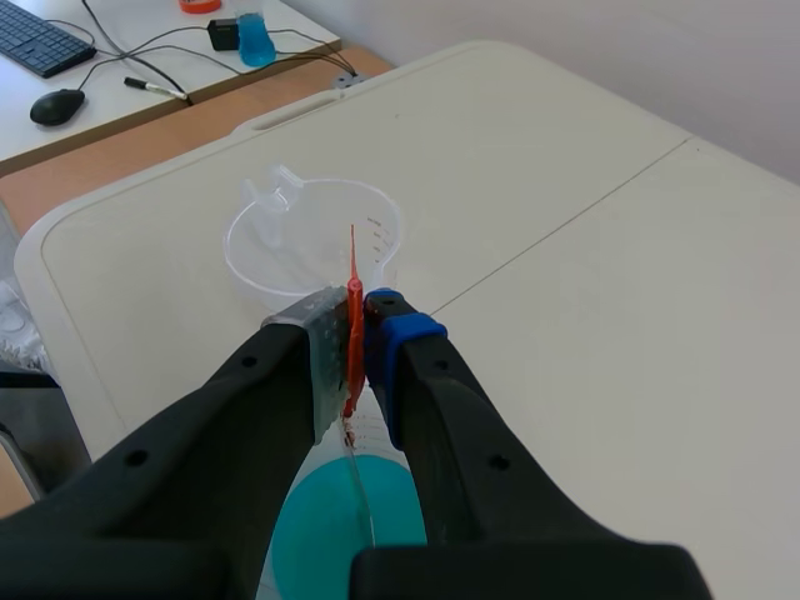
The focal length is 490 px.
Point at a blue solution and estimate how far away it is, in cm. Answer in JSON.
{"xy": [256, 49], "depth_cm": 96.3}
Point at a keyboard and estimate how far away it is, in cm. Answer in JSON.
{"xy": [31, 43], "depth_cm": 98.8}
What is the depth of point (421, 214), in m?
0.396
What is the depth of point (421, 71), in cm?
53.0
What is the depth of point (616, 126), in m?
0.470
